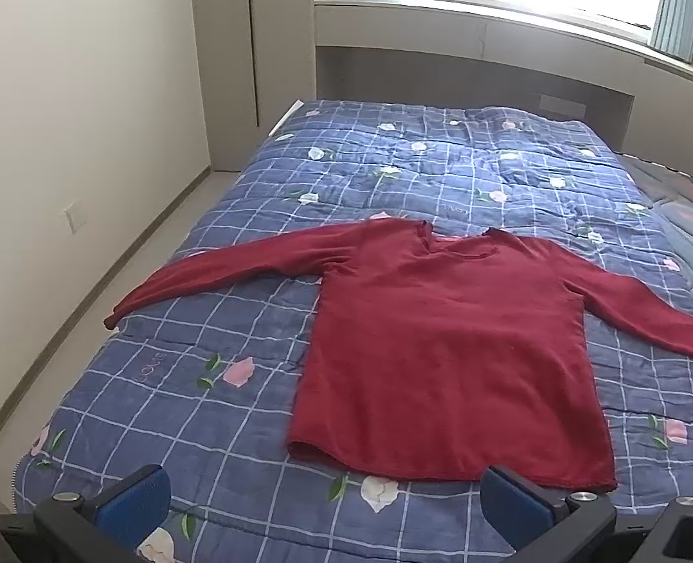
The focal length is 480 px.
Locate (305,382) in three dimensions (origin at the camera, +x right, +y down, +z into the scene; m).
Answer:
(-0.049, 0.120, 0.565)

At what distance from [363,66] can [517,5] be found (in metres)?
0.901

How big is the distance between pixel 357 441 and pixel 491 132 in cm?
110.6

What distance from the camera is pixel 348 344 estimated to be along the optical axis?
0.627m

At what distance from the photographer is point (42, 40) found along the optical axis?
1.074 metres

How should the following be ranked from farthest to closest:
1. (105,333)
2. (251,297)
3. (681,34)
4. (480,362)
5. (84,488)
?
(681,34) → (105,333) → (251,297) → (480,362) → (84,488)

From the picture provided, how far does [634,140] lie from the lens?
1.744m

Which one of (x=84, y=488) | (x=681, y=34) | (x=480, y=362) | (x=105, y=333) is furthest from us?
(x=681, y=34)

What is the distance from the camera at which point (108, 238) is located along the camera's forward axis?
159.5cm

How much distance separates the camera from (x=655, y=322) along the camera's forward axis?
0.669 m

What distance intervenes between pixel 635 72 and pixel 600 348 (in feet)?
5.223

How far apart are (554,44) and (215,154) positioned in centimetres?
161.4

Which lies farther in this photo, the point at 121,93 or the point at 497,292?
the point at 121,93

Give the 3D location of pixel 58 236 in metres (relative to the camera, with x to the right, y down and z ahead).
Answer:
(-0.902, -0.173, 1.325)

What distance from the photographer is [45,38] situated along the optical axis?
1086mm

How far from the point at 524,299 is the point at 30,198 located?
1.313m

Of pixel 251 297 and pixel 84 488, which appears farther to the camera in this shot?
pixel 251 297

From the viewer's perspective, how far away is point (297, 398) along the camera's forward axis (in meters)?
0.545

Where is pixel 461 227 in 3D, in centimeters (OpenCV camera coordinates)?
(21.6, -10.5, 89.4)

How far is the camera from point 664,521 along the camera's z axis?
0.073 metres

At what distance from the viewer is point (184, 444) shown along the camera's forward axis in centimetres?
49.8

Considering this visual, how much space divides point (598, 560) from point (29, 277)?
1.511m

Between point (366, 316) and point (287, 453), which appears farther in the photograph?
point (366, 316)
